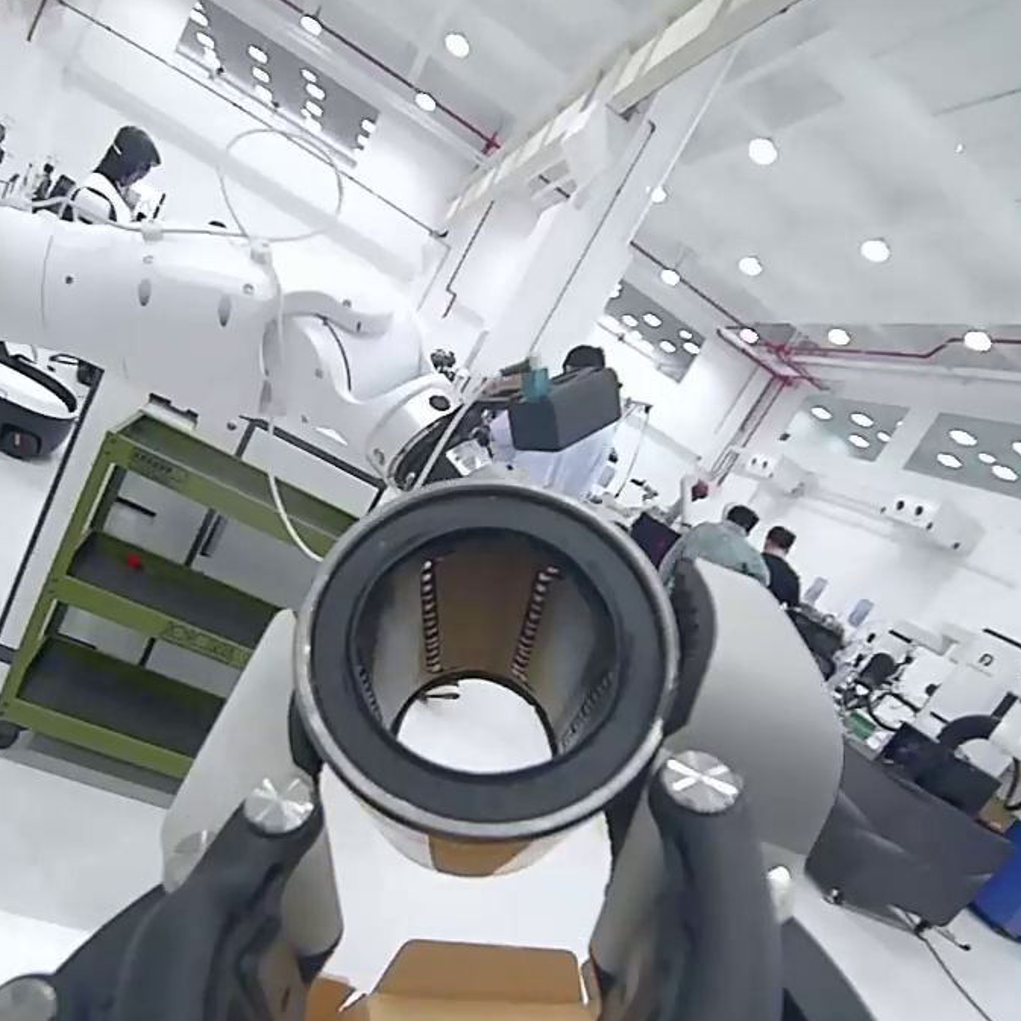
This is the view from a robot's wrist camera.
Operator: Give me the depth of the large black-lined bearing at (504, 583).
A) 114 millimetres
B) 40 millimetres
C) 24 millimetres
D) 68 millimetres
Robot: A)
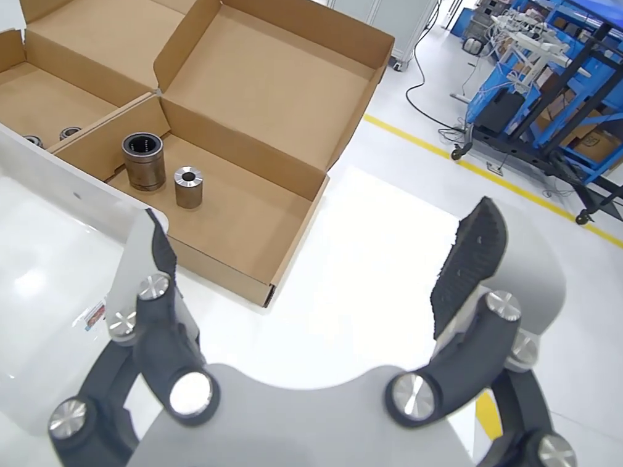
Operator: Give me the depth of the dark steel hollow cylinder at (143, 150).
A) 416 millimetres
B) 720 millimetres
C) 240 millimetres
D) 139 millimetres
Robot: A)
